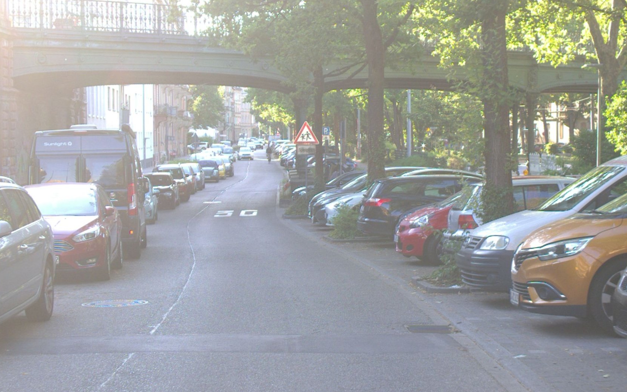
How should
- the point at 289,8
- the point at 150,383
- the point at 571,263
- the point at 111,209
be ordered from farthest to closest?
the point at 289,8
the point at 111,209
the point at 571,263
the point at 150,383

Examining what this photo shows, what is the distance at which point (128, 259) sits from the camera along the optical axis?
70.8ft

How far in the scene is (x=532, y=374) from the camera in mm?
9794

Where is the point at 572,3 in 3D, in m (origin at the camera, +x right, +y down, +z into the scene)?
(7.21, -5.30, 35.61)

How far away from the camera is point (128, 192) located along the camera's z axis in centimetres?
2374

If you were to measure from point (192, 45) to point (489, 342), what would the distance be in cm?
3784

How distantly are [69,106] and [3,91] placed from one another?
465 inches

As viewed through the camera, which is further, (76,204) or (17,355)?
(76,204)

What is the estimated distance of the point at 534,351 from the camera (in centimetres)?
1109

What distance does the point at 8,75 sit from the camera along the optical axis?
42673mm

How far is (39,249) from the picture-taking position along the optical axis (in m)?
12.3

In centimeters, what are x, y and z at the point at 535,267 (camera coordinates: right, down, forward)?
(207, 66, 1198)

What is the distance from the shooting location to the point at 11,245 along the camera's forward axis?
37.5ft

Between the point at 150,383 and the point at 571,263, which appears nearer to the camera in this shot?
the point at 150,383

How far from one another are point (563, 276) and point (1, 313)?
16.2 ft

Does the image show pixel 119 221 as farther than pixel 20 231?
Yes

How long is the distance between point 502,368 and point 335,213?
21.8 metres

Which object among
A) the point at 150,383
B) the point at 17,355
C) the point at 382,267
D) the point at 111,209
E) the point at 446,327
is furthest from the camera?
the point at 382,267

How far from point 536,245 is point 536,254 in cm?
22

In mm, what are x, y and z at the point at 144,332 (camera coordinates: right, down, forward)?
(-1618, 1300, 12289)

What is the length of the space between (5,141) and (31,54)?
3409 mm

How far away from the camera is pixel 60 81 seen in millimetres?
52517

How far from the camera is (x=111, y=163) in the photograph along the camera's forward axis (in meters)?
23.8
